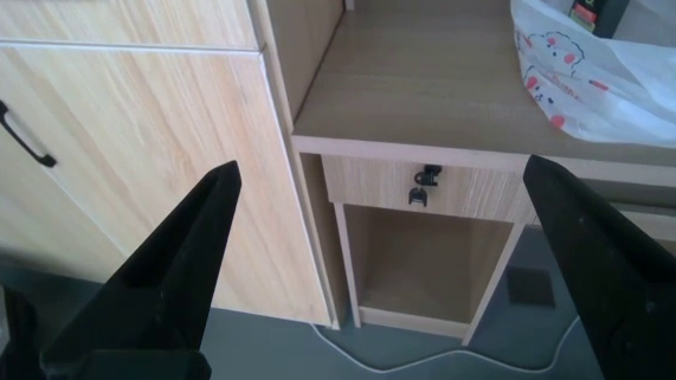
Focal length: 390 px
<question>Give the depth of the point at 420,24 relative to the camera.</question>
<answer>The point at 420,24 lies at roughly 61.2 centimeters from the camera.</answer>
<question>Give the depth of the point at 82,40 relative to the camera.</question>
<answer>The point at 82,40 lies at roughly 42.4 centimeters from the camera.</answer>
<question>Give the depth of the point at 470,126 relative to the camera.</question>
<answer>The point at 470,126 lies at roughly 46.2 centimeters from the camera.</answer>
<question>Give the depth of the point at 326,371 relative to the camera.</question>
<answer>The point at 326,371 lies at roughly 94.8 centimeters from the camera.</answer>
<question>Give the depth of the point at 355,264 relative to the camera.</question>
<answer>The point at 355,264 lies at roughly 79.4 centimeters from the camera.</answer>
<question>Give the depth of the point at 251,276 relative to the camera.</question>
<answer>The point at 251,276 lies at roughly 80.0 centimeters from the camera.</answer>
